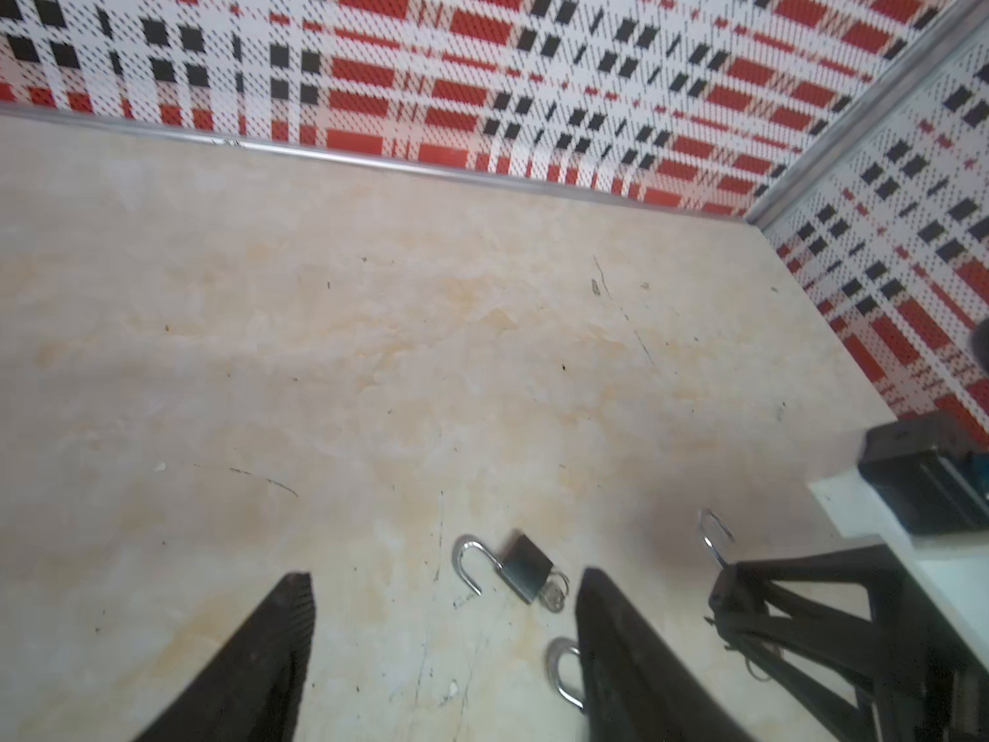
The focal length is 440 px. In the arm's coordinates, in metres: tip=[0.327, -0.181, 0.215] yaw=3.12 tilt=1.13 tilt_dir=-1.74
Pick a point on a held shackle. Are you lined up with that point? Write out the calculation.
Held shackle: pixel (713, 543)
Spot straight below the gripper: (337, 665)
Gap right in the image: about 0.300 m
Gap up in the image: about 0.080 m
Image right, in the arm's axes = (cos(yaw), sin(yaw)) = (cos(3.12), sin(3.12)) = (-1.000, 0.022)
Image up, in the arm's axes = (-sin(yaw), cos(yaw)) = (-0.022, -1.000)
Move = gap right * image right + gap up * image up = 0.300 * (-1.000, 0.022) + 0.080 * (-0.022, -1.000) = (-0.302, -0.073) m
Goal = tip + move = (0.327, -0.181) + (-0.302, -0.073) = (0.025, -0.254) m
Distance to move = sqrt((-0.302)^2 + (-0.073)^2) = 0.311 m
Lined up (within 0.02 m)? 0.311 >= 0.02, so no
